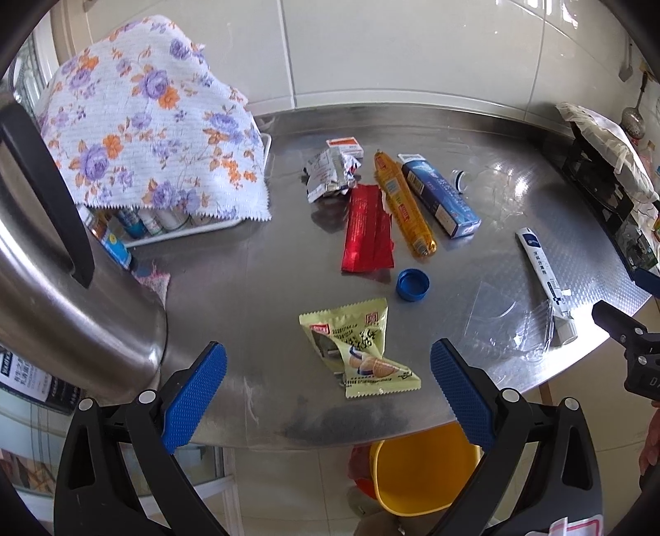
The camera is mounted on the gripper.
Calculate the distance from the orange sausage stick at x=404, y=204 to the blue toothpaste box at x=439, y=200. Answer in a sentence. -> The 3D distance between the orange sausage stick and the blue toothpaste box comes to 4.5 centimeters.
How wide is the blue bottle cap, for grasping purposes? Answer in a sentence. -> To grasp the blue bottle cap, the gripper must open about 3.3 centimeters.
Let me know the depth of the steel counter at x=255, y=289. Answer in a sentence. -> Judging by eye, the steel counter is 25.5 centimeters from the camera.
